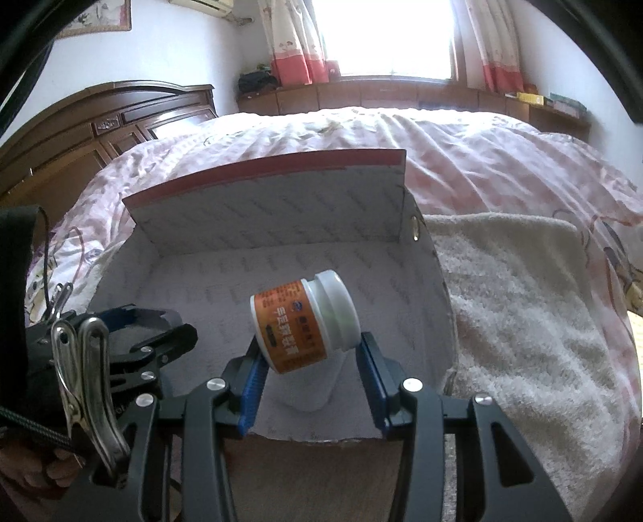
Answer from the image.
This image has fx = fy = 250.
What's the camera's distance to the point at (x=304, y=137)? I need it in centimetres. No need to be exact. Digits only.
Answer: 40
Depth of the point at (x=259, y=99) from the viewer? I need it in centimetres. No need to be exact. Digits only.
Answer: 184
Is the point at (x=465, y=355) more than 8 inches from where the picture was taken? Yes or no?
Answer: no
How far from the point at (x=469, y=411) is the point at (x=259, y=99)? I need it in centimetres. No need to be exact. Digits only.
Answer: 251
